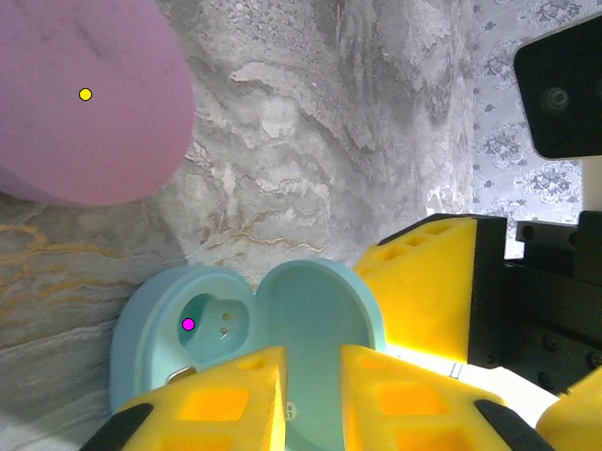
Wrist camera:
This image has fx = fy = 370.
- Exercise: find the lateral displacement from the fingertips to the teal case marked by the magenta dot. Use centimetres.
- I'd say 3.2 cm left.
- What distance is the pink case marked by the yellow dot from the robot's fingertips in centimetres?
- roughly 7.5 cm
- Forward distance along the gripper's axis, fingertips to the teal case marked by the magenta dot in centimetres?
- About 0.6 cm, forward only.
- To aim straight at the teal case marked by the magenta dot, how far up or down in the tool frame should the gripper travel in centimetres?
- A correction of 0.7 cm up.
